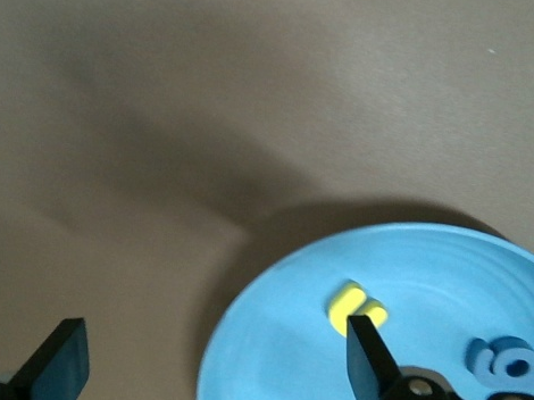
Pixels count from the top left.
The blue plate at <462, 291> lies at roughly 0.213 metres from the camera.
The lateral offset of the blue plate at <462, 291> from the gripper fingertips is 0.117 metres right.
